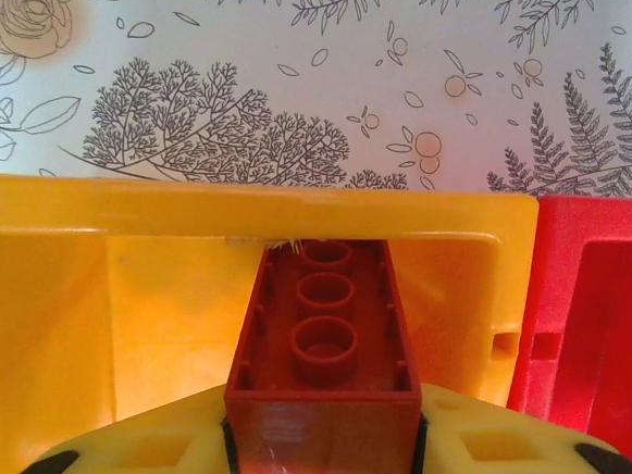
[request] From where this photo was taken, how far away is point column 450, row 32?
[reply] 159 mm
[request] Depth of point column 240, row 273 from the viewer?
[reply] 158 mm
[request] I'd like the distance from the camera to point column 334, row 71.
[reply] 154 mm
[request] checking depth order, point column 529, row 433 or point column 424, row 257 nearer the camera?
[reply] Point column 529, row 433
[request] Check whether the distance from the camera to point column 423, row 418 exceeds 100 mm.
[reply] No
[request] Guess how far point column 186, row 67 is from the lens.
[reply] 144 mm
